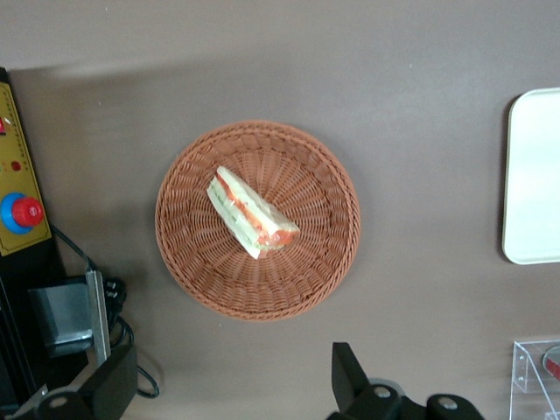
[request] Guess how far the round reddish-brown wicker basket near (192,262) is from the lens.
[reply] about 511 mm
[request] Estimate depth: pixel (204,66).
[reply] about 493 mm
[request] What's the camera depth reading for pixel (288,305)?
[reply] about 499 mm
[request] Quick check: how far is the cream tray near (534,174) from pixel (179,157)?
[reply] about 512 mm
